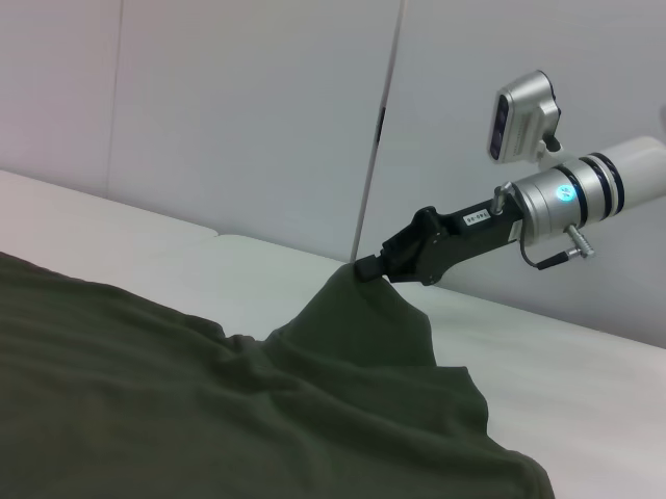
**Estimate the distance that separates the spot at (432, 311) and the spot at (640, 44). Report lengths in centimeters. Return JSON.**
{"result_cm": 36.6}

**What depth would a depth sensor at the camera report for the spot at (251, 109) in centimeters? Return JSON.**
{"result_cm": 84.4}

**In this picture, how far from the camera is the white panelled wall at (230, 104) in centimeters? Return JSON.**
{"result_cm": 85.1}

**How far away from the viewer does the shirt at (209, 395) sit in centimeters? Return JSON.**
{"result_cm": 40.5}

